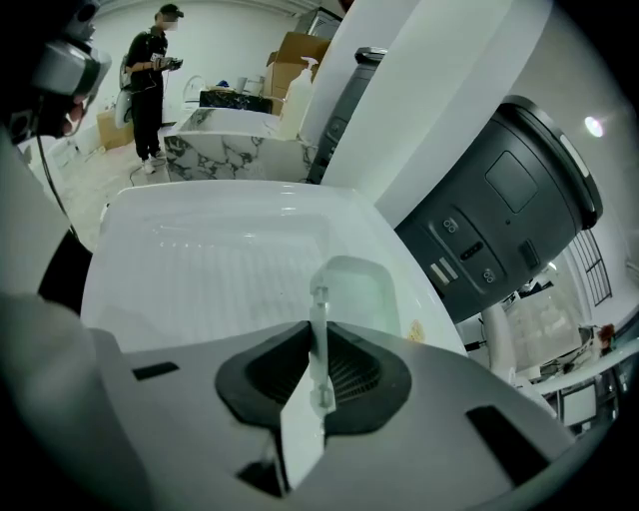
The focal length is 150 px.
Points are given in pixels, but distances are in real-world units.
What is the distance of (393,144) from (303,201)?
221 millimetres

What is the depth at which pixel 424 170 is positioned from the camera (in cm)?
28.6

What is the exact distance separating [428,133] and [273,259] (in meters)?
0.353

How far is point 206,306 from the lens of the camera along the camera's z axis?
150 mm

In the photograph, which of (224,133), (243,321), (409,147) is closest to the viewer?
(243,321)

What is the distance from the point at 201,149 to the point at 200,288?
379 mm

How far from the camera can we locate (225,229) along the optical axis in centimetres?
19.5

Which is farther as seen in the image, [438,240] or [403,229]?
[403,229]

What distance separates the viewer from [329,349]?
0.096 meters

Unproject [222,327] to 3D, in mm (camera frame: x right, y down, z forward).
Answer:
(-113, 91, 147)

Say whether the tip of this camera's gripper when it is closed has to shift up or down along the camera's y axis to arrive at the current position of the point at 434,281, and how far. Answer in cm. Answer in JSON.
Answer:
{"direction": "down", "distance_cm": 7.1}

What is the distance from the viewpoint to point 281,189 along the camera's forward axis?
25.0 centimetres

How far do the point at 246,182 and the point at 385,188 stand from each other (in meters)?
0.274

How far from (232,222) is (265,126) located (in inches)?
26.64

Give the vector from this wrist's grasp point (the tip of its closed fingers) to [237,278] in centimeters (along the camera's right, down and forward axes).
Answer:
(-10.3, -1.5, 8.1)

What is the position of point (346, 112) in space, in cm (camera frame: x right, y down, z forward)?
(15.3, -75.2, 63.9)

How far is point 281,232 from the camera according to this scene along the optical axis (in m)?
0.253

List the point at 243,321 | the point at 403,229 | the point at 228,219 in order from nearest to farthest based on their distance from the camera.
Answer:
the point at 243,321, the point at 228,219, the point at 403,229

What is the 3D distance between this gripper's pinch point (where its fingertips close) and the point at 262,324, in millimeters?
101

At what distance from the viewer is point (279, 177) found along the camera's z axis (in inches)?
19.15

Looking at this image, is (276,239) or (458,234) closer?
(276,239)

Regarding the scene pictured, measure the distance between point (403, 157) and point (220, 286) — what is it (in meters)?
0.377

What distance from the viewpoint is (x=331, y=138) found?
0.768 metres

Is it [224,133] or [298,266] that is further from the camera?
[224,133]

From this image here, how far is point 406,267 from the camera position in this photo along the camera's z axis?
248 mm

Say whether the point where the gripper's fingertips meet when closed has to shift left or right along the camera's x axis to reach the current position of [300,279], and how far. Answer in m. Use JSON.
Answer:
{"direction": "left", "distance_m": 0.023}

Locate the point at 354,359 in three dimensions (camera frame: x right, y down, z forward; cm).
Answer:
(2.0, 6.1, 7.2)
